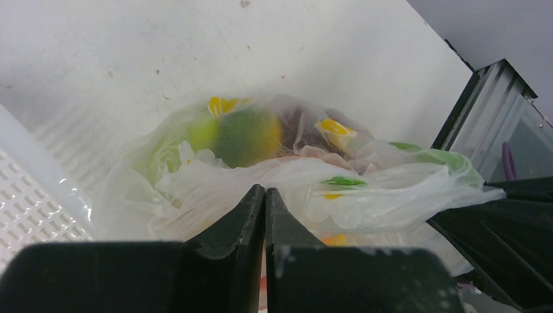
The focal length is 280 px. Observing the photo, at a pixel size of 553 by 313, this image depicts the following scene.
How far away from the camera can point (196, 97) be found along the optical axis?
31.2cm

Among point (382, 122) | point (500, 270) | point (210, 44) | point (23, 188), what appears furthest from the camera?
point (382, 122)

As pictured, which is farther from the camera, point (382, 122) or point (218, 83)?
point (382, 122)

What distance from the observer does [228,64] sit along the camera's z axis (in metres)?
0.325

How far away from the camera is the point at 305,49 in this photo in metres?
0.355

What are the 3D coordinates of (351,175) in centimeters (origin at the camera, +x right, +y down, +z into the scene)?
(4.4, 0.9, 16.1)

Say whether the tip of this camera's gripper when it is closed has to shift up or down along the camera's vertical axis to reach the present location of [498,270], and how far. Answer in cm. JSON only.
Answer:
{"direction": "down", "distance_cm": 4.5}

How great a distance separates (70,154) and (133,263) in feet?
0.993

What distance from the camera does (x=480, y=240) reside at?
0.157 m

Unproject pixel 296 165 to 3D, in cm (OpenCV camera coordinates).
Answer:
(1.2, 0.3, 16.5)

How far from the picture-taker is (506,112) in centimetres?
45.7

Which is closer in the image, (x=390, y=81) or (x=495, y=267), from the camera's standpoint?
(x=495, y=267)

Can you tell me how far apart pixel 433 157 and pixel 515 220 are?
0.160ft

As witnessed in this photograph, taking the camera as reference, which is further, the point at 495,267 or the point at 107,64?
the point at 107,64

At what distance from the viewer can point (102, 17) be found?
288 millimetres

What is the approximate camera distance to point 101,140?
28.2cm

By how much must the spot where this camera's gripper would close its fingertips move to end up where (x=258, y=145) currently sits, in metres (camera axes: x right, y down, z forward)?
(-0.012, -0.032, 0.147)

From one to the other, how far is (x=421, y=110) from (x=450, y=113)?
56mm

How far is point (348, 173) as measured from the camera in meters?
0.162

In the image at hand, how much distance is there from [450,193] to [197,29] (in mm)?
296

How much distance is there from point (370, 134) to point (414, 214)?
22.5 centimetres

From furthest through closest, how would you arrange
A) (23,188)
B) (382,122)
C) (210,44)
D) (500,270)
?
(382,122) → (210,44) → (23,188) → (500,270)

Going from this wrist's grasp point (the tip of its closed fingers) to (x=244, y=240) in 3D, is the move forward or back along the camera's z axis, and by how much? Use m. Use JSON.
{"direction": "back", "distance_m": 0.070}

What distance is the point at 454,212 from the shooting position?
0.156 m

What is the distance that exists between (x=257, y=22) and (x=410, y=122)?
0.818 ft

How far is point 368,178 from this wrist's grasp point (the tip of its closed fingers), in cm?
6.2

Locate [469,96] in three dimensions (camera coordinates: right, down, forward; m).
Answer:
(0.307, -0.101, 0.441)
